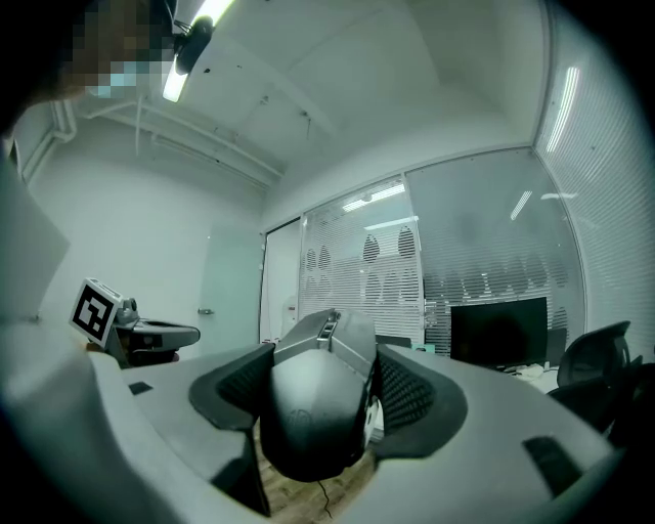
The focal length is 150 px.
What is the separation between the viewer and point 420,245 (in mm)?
1023

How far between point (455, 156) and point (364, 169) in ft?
2.808

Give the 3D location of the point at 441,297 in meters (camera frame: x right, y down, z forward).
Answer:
(0.750, 0.217, 0.882)

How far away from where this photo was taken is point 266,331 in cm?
207.8

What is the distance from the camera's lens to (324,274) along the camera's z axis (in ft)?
5.089

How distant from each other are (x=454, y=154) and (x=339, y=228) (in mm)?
1249

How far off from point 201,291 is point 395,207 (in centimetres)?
240.8

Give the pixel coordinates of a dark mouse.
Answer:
(313, 420)

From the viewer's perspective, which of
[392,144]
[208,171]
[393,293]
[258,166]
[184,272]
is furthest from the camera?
[258,166]

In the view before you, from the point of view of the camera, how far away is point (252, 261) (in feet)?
7.147

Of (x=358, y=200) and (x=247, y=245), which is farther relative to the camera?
(x=247, y=245)

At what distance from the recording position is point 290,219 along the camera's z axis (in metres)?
1.990

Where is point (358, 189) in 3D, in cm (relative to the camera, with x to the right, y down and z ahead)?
(30.0, -74.6, 143.7)

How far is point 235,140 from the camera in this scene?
1.745 metres

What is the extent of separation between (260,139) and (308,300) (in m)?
2.379

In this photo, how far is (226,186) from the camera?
2.036 metres

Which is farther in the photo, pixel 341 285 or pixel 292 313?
pixel 292 313

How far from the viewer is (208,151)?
1.664 meters
